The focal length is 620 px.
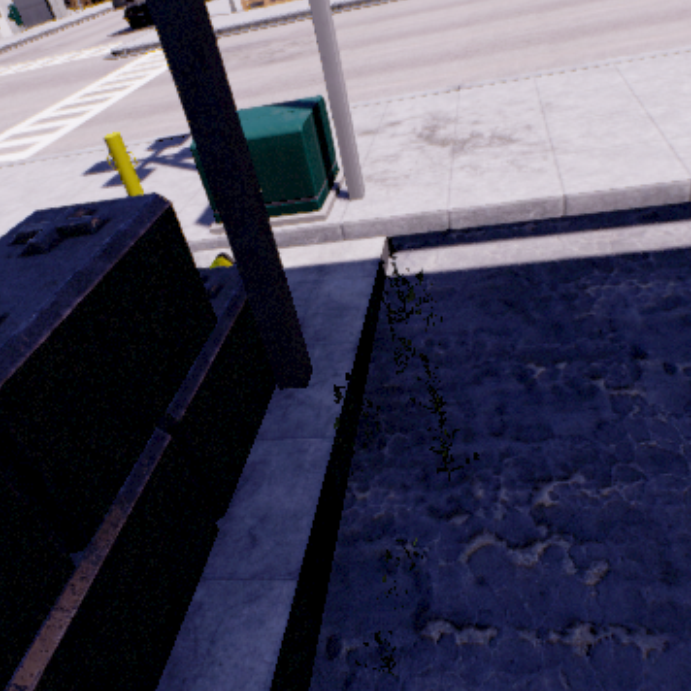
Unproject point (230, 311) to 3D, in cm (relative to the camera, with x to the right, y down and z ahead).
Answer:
(-84, -23, 462)

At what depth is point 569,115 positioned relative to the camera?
887 centimetres

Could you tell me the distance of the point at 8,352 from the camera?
255 cm

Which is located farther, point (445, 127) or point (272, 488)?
point (445, 127)

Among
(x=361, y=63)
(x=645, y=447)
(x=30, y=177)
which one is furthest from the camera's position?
(x=361, y=63)

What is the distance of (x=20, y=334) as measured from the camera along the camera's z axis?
264cm

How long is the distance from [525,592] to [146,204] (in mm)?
3345

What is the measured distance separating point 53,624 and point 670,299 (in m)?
5.63

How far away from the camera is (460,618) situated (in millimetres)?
3839

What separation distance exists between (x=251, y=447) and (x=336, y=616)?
54.6 inches

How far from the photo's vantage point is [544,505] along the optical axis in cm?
436

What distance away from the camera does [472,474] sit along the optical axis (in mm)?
4721

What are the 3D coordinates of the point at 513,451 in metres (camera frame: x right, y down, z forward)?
(1.33, 0.85, 4.82)

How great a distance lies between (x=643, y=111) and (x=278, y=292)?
6312 millimetres

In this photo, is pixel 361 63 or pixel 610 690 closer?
pixel 610 690

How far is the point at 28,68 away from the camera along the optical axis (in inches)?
1235

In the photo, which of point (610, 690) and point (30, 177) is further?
point (30, 177)

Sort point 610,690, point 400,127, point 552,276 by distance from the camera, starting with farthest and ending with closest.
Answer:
point 400,127, point 552,276, point 610,690

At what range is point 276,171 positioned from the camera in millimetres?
7385

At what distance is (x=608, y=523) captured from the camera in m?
4.15

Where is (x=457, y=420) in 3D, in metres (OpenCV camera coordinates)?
(0.95, 0.65, 5.21)

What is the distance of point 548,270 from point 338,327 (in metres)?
2.39

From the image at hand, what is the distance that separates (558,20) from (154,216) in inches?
596
